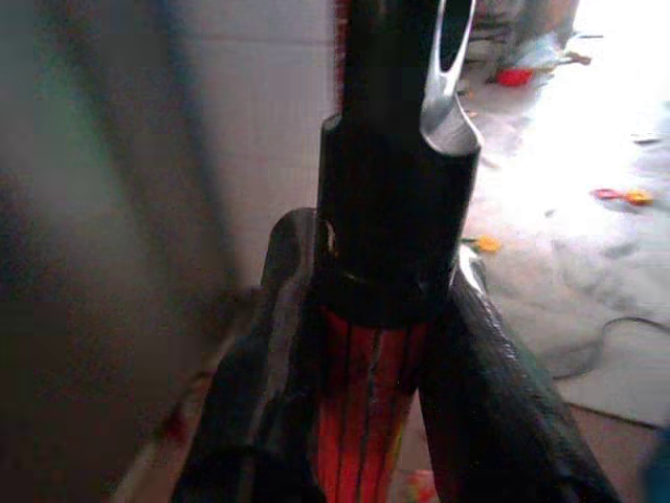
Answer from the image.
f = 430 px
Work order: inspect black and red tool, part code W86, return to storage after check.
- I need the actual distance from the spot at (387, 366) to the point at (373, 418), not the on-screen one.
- Around 1.4 centimetres.
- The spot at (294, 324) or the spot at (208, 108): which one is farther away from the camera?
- The spot at (208, 108).
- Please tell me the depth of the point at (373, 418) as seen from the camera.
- Around 8.1 centimetres.
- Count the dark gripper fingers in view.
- Two.
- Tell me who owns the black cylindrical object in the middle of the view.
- Can't tell from the photo.
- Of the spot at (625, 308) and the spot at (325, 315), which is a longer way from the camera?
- The spot at (625, 308).
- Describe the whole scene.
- A black cylindrical object with a shiny metal part and a red section below it fills the middle of the view, between two dark gripper fingers. Behind it is a pale wall, with a blurry dark surface on the left. On the right is a brightly lit, light-coloured floor with small colourful items and a dark cable scattered on it.
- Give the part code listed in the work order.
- W86
